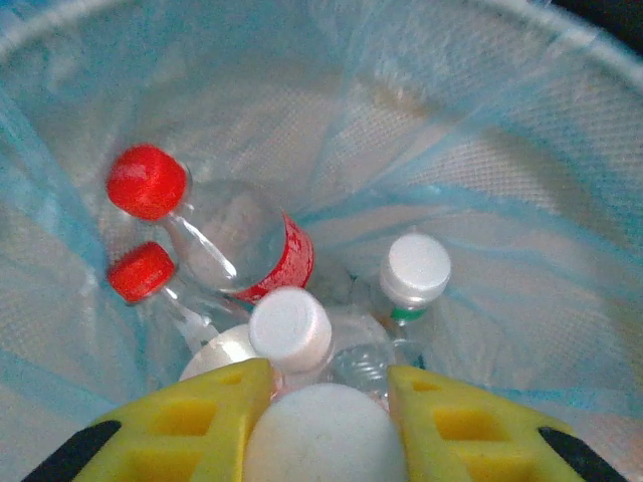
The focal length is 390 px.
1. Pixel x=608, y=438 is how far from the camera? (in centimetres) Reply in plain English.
Relative to the camera, pixel x=608, y=438 sits at a depth of 15.9 centimetres.
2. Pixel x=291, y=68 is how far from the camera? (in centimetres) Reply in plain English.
Relative to the camera, pixel x=291, y=68 sits at a depth of 17.0 centimetres.
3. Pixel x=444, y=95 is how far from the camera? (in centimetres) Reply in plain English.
Relative to the camera, pixel x=444, y=95 sits at a depth of 17.2 centimetres.
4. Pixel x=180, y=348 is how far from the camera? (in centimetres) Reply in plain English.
Relative to the camera, pixel x=180, y=348 sits at a depth of 21.0 centimetres.
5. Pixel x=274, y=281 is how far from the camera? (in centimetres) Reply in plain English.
Relative to the camera, pixel x=274, y=281 sits at a depth of 22.1 centimetres.
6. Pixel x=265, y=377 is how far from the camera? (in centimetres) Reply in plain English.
Relative to the camera, pixel x=265, y=377 sits at a depth of 8.1 centimetres.
